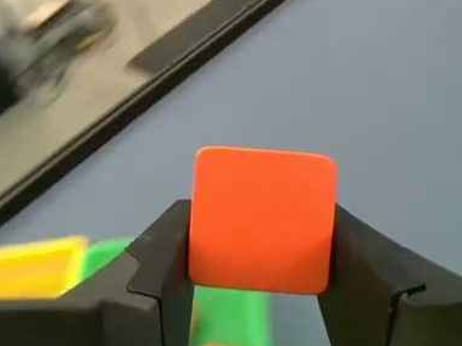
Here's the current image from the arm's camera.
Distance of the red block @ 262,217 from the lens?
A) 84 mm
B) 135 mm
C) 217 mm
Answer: A)
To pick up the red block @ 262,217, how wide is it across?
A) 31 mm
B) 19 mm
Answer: A)
